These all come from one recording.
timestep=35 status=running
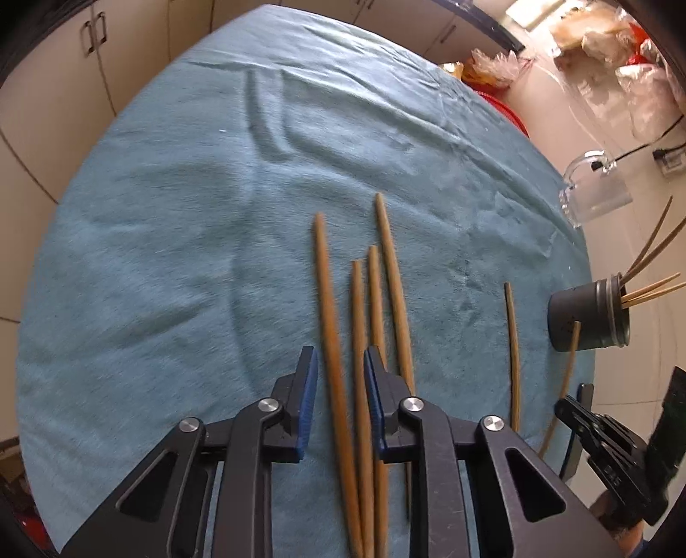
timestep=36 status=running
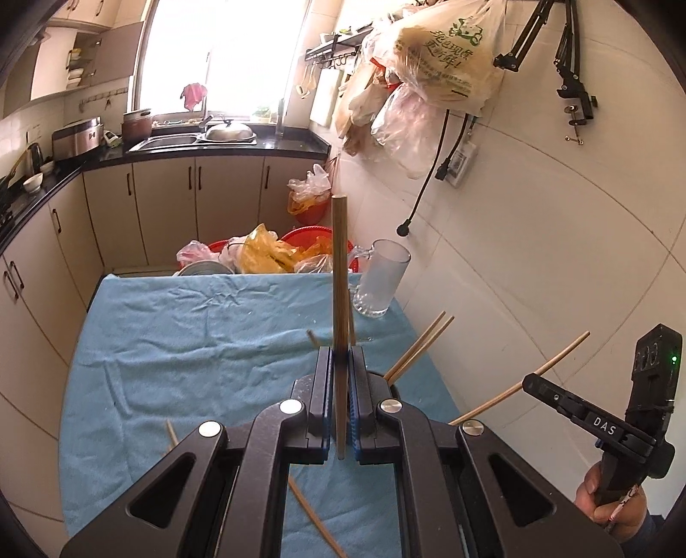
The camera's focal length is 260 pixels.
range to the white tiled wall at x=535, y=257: 38.9 cm
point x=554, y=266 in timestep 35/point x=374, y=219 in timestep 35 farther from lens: Point x=554, y=266 in timestep 35
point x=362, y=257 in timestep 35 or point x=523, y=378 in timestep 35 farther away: Point x=523, y=378 in timestep 35
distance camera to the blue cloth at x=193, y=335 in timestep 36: 41.3 cm
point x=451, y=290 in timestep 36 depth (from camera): 60.5 cm
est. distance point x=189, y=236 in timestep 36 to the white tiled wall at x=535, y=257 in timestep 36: 159.2 cm
